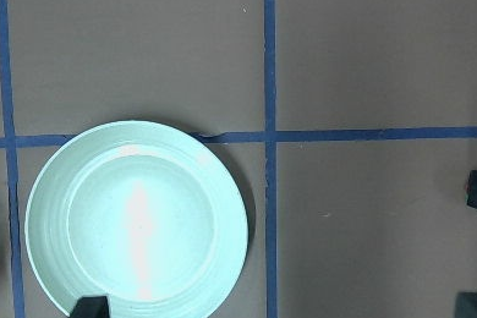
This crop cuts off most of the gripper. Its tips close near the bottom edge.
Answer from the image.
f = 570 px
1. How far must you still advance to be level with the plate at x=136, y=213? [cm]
35.2
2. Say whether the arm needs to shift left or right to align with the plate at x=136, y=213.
left
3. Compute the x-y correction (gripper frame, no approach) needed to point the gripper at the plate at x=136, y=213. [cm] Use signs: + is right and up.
[-11.4, -7.7]
